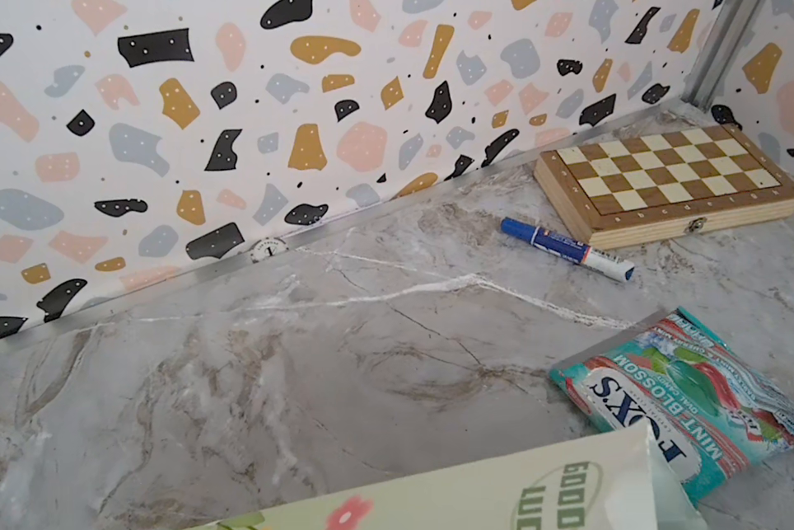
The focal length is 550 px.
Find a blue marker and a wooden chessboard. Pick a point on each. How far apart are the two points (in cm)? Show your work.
Blue marker: at (579, 253), depth: about 53.6 cm
Wooden chessboard: at (651, 188), depth: about 57.2 cm
Offset across the image: about 11.0 cm
Depth offset = 57.2 - 53.6 = 3.6 cm
Total distance = sqrt(offset across the image^2 + depth offset^2) = sqrt(11.0^2 + 3.6^2) = 11.6 cm
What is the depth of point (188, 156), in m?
0.483
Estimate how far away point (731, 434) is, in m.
0.402
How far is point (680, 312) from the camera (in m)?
0.491
